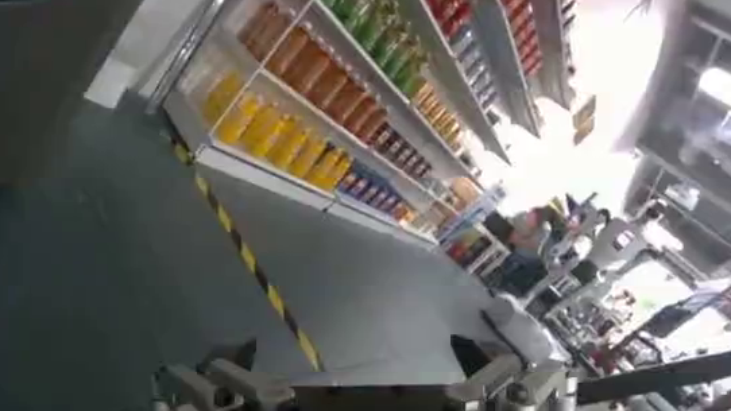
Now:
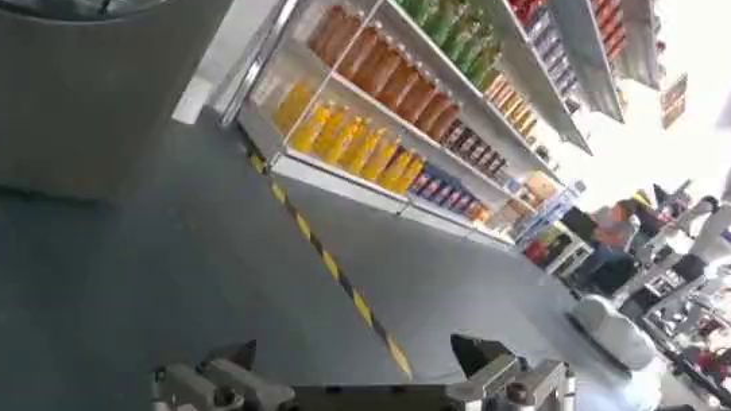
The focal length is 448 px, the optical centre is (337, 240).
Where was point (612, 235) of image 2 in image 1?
[527, 239]
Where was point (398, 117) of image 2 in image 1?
[327, 117]
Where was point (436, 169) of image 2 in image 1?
[363, 169]
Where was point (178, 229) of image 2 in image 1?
[87, 217]
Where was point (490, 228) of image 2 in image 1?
[415, 228]
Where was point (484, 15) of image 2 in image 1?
[411, 26]
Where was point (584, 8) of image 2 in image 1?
[503, 28]
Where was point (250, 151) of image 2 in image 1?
[174, 140]
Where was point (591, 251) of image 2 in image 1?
[508, 253]
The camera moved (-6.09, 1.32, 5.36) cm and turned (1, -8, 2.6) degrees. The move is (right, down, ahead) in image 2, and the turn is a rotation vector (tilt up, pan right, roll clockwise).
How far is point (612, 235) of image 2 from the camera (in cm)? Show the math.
Same point in image 1: (527, 239)
Lens distortion: small
With the camera's turn undone = (527, 239) rotated by (-1, 8, -2.6) degrees = (606, 236)
Shift in x = 606 - 612 = -6 px, too small to triangulate
Depth ≈ 482.7 cm
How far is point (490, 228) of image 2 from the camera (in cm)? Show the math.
Same point in image 1: (415, 228)
Lens distortion: small
With the camera's turn undone = (415, 228) rotated by (-1, 8, -2.6) degrees = (481, 230)
Shift in x = 481 - 490 = -9 px, too small to triangulate
Depth ≈ 372.7 cm
